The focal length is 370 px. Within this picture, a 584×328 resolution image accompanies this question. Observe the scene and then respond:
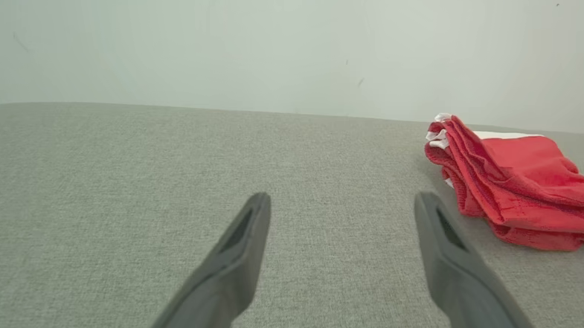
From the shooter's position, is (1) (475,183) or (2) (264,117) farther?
(2) (264,117)

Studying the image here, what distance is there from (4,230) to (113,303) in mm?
104

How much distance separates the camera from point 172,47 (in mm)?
651

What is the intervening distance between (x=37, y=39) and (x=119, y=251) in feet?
1.869

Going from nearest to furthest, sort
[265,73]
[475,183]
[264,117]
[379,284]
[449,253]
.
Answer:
1. [449,253]
2. [379,284]
3. [475,183]
4. [264,117]
5. [265,73]

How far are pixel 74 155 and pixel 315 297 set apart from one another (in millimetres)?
252

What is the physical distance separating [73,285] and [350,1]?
588mm

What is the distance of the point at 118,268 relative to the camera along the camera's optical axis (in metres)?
0.226

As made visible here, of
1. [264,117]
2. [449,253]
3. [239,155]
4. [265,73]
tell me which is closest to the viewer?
[449,253]

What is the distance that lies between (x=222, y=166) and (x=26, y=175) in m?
0.151

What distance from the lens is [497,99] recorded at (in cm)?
72.5

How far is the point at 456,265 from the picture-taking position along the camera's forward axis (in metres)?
0.074

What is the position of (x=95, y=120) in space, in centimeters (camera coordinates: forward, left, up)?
(41.2, 20.9, 4.6)

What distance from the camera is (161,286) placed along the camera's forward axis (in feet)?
0.708

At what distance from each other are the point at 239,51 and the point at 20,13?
0.347m

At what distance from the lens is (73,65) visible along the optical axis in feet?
2.160

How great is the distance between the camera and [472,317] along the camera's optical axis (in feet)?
0.216

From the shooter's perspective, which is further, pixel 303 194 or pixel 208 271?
pixel 303 194

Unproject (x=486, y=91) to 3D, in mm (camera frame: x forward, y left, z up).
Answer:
(715, -406, 154)

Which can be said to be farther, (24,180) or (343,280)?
(24,180)

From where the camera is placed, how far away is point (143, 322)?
0.197m

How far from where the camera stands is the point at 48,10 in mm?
617

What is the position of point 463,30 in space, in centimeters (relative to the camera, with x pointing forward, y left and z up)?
(65.7, -32.6, 25.5)
